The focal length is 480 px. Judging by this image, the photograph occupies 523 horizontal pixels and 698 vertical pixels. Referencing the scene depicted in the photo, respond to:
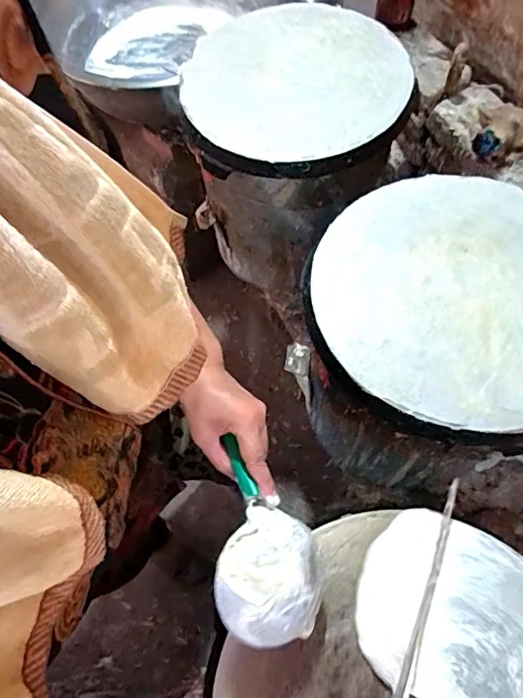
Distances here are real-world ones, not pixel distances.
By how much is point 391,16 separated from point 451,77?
0.304 meters

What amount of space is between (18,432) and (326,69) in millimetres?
844

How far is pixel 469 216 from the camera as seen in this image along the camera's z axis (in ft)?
2.306

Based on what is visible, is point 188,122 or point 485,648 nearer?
point 485,648

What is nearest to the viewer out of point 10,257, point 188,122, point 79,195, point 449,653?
point 10,257

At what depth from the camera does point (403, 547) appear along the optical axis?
19.58 inches

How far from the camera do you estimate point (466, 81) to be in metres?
1.039

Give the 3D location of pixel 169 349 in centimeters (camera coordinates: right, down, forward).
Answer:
(-5.9, 0.1, 30.2)

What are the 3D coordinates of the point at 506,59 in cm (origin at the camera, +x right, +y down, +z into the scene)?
(53.4, -63.1, 110.8)

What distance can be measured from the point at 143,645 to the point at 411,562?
91.4 cm

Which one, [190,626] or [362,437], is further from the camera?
[190,626]

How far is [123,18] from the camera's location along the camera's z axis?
4.775 feet

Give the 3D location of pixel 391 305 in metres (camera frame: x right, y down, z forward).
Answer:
(0.165, -0.055, 0.630)

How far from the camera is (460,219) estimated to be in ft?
2.296

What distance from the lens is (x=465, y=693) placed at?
0.448 m

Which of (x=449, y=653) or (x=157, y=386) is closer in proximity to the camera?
(x=157, y=386)

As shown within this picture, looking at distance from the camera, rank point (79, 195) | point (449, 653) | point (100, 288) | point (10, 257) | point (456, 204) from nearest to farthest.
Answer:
1. point (10, 257)
2. point (79, 195)
3. point (100, 288)
4. point (449, 653)
5. point (456, 204)

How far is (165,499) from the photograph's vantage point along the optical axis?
1.899ft

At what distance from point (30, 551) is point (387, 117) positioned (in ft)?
2.577

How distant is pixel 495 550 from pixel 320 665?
8.53 inches

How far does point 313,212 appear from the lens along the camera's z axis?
2.876 ft

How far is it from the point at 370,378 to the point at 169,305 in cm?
35.9

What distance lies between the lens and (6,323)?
196mm
